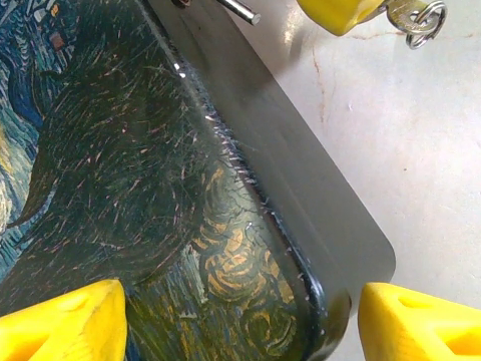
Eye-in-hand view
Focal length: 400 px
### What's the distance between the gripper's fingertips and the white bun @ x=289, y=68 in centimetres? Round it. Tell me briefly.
I can't spot any white bun.

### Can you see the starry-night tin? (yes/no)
yes

